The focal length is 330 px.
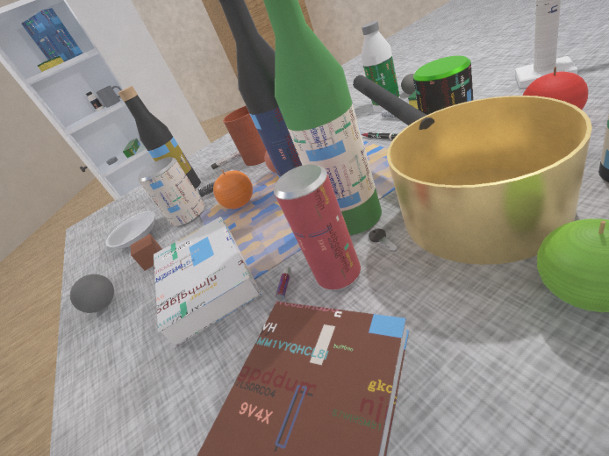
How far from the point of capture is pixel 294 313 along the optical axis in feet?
1.110

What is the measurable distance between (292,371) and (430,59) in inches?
32.94

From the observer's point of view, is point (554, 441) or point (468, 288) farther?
point (468, 288)

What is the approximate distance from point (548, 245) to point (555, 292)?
0.120 feet

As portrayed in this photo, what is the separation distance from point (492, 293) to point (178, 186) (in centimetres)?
48.8

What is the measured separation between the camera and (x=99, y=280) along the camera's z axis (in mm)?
475

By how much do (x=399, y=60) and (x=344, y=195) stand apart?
704 mm

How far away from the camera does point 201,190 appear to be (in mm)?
654

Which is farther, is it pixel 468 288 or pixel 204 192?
pixel 204 192

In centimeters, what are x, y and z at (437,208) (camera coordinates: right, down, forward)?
(12.1, -1.8, 30.9)

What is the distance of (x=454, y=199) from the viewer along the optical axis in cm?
29.1

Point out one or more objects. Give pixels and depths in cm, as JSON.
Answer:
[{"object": "battery", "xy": [283, 283], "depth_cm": 39.0}, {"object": "ball", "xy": [91, 293], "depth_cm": 46.1}, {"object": "bottle", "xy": [378, 61], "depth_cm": 62.8}, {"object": "book", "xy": [200, 281], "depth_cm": 40.7}]

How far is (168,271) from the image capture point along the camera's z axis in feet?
1.476

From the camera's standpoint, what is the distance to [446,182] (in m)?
0.438

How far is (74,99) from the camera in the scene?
1.717 m

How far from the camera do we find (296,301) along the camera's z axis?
37.6 centimetres

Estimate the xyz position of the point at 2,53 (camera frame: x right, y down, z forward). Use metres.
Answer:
(-1.276, -0.737, 1.333)

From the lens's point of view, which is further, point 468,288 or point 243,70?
point 243,70
